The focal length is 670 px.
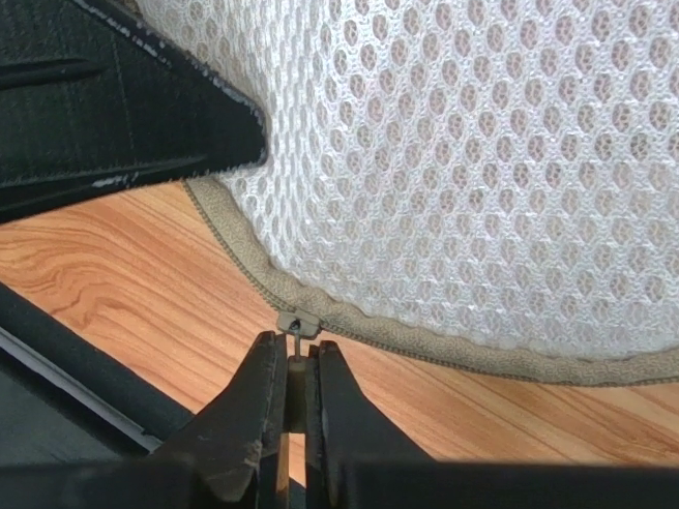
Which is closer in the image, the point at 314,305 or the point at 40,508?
the point at 40,508

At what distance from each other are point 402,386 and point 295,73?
0.322ft

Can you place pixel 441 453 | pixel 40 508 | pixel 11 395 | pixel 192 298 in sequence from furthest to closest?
pixel 11 395 → pixel 192 298 → pixel 441 453 → pixel 40 508

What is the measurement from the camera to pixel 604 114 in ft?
0.363

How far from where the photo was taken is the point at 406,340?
0.137m

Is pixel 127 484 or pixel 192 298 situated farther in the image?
pixel 192 298

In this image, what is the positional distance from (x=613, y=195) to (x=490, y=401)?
8.1cm

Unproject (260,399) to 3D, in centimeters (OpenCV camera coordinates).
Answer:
(-1.3, 2.3, 10.4)

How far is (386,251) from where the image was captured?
5.12 inches

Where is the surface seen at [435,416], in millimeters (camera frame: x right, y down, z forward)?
(26, 45, 185)

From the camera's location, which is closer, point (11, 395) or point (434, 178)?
point (434, 178)

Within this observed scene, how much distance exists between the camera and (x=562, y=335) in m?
0.129

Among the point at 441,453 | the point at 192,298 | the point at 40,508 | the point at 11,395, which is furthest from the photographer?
the point at 11,395

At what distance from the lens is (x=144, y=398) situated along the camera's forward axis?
0.727ft

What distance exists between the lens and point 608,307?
124mm

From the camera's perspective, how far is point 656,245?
11.7cm

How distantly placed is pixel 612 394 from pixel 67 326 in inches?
6.83

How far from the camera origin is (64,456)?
0.759 feet

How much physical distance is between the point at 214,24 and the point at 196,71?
1.2 centimetres

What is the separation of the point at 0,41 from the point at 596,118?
0.330ft

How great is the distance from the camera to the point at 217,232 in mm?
142

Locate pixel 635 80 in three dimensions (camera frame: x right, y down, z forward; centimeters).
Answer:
(4.6, -2.7, 10.8)

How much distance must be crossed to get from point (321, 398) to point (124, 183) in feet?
0.191
